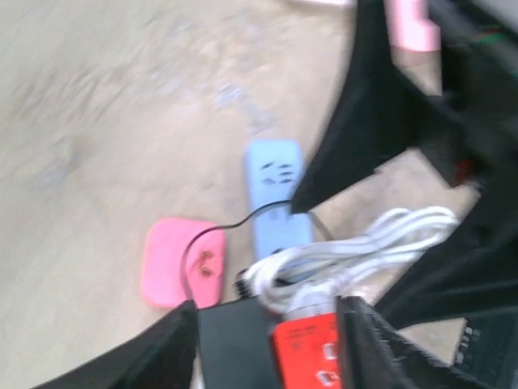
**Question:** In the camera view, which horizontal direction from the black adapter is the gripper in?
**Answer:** right

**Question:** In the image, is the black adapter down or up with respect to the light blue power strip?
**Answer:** down

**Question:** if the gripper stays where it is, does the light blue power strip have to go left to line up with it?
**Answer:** Nope

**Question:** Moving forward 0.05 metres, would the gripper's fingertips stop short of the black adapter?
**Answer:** Nope

